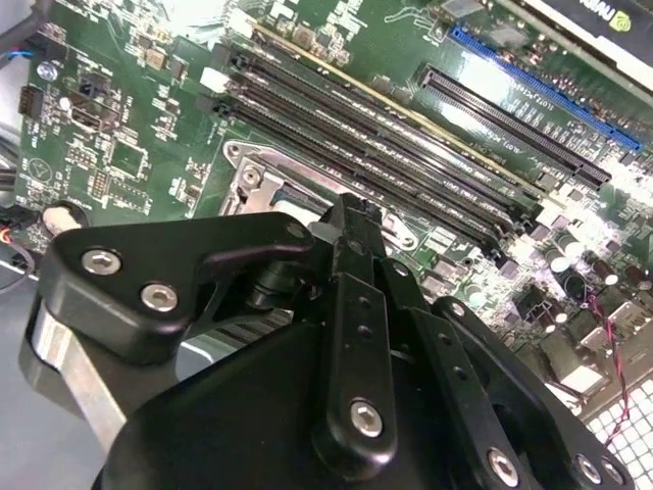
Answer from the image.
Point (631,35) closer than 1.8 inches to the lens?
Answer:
Nope.
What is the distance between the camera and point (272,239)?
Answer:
I'd say 4.0 inches.
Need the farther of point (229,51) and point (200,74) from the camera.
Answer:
I'd go with point (200,74).
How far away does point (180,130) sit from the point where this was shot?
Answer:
7.3 inches or so.
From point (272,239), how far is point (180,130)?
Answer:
About 4.4 inches.
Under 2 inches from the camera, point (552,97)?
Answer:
Nope.
